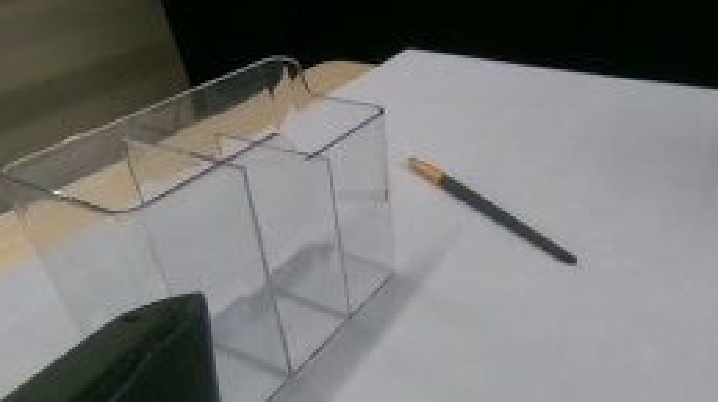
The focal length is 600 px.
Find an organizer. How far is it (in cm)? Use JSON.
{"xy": [214, 198], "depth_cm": 18.2}
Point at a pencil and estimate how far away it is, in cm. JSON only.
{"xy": [428, 170], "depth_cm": 38.1}
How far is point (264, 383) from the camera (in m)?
0.231
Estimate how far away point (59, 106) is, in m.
1.371
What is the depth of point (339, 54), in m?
1.260
